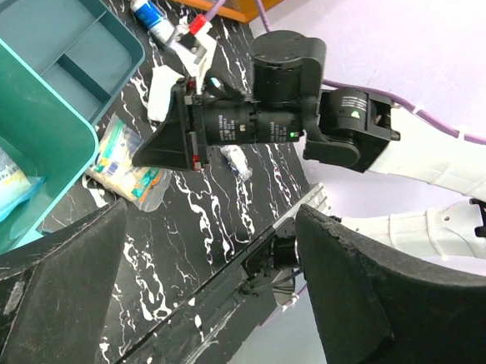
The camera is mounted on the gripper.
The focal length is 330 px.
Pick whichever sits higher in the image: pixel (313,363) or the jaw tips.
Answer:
The jaw tips.
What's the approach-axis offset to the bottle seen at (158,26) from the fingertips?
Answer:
Around 41.7 cm.
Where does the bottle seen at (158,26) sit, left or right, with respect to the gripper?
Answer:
Left.
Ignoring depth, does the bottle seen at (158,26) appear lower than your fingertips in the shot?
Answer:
No.
